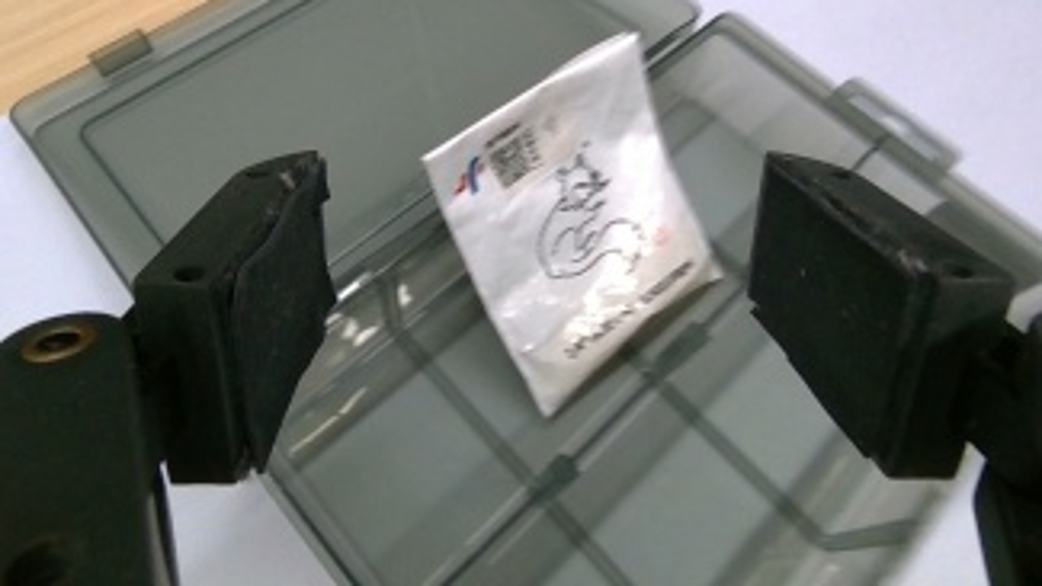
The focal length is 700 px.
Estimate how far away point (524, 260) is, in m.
0.19
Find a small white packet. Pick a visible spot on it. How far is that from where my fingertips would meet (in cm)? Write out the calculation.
Where the fingertips would meet: pixel (559, 214), depth ≈ 11.2 cm
Small white packet: pixel (569, 216), depth ≈ 19.9 cm
Forward = object depth − fingertip depth = 19.9 − 11.2 = 8.7 cm
Right of the fingertips ≈ 1.1 cm
Down from the fingertips ≈ 0.2 cm
Straight-line distance = √(forward² + right² + down²) = √(8.7² + 1.1² + 0.2²) = 8.8 cm
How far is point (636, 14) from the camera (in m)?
0.25
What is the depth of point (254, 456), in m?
0.08
